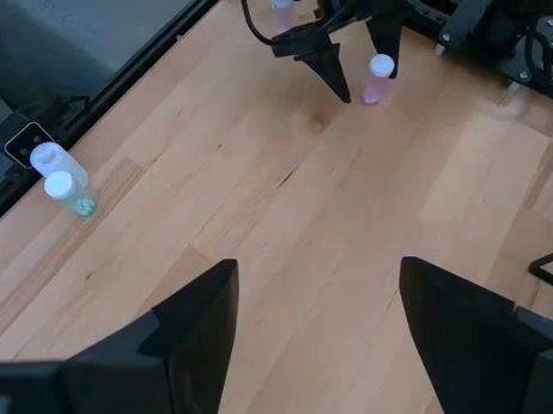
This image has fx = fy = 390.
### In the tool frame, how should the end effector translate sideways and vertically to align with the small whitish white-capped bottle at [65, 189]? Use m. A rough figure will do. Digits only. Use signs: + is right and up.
-0.23, -0.05

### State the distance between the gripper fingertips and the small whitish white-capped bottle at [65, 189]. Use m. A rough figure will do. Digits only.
0.34

